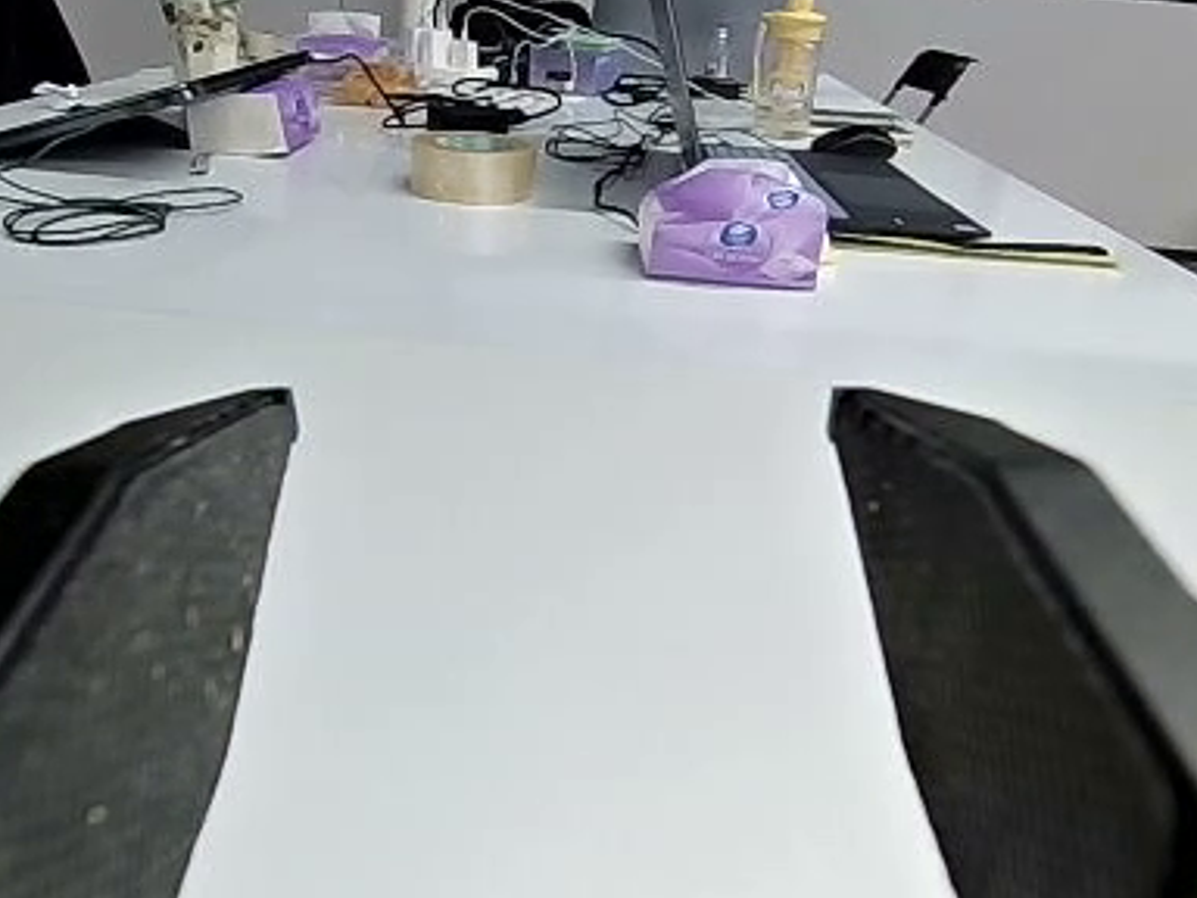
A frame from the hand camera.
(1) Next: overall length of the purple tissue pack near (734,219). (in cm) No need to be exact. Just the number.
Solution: 13
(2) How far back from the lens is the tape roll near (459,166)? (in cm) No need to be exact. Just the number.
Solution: 79
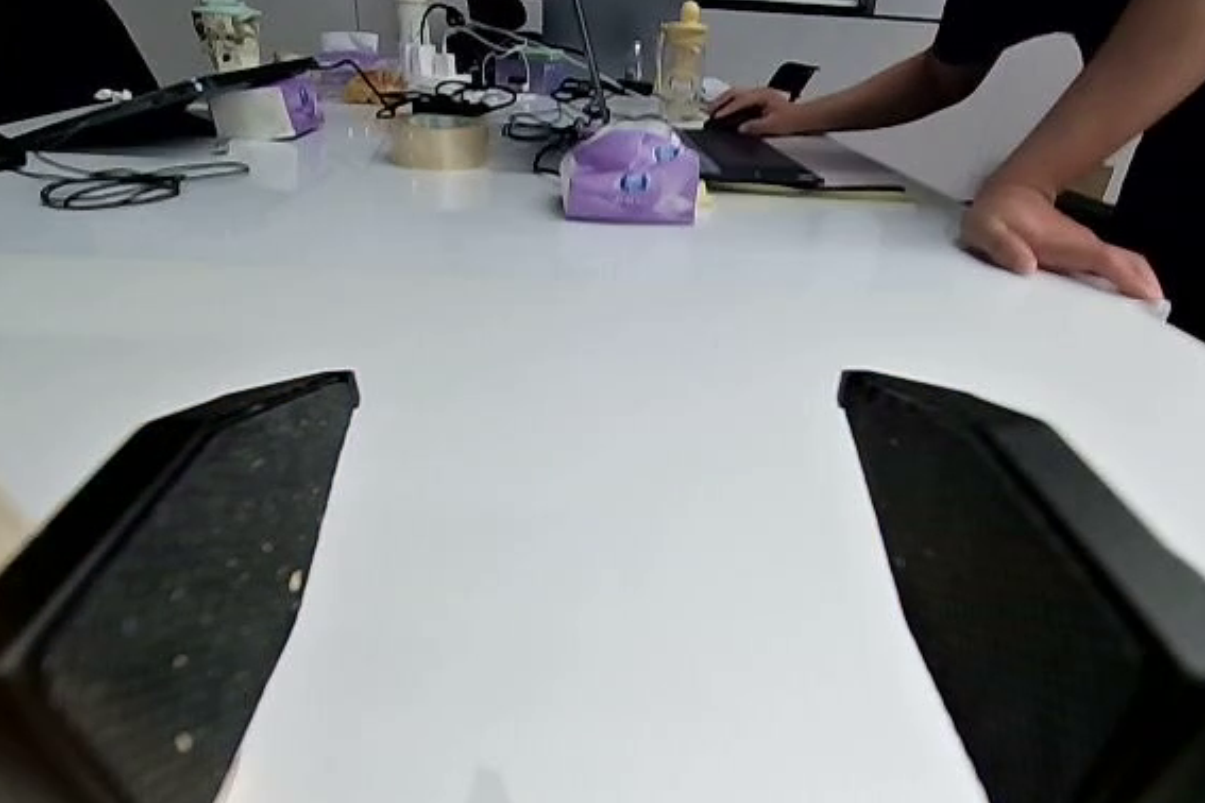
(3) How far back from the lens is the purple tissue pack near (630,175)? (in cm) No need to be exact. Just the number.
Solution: 55
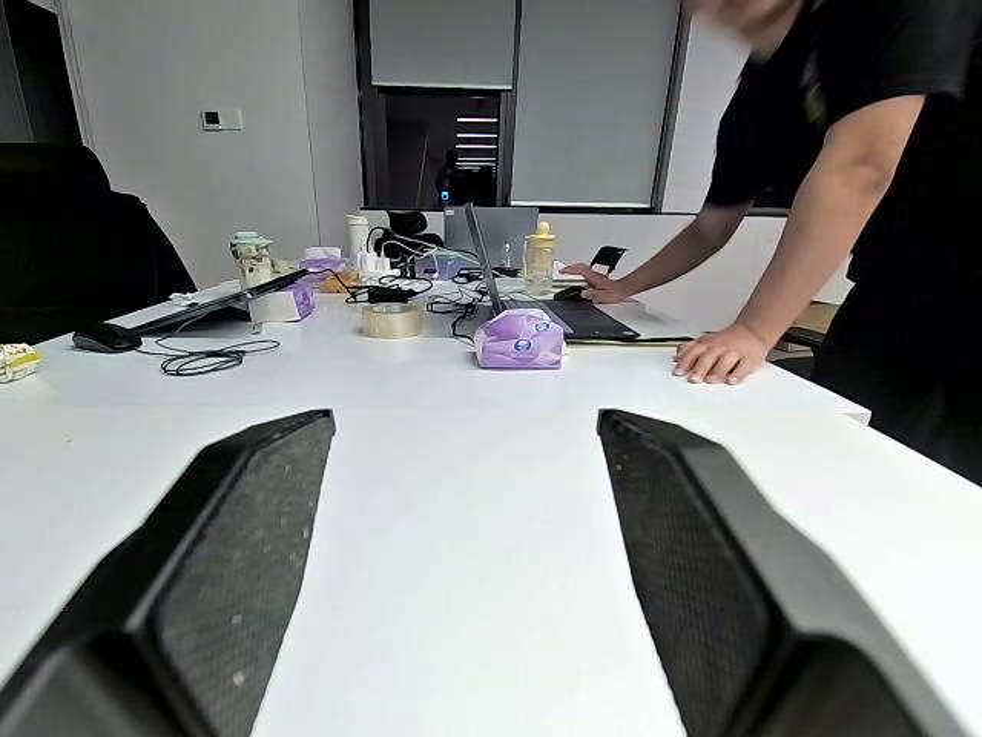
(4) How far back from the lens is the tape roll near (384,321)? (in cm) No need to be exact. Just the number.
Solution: 80
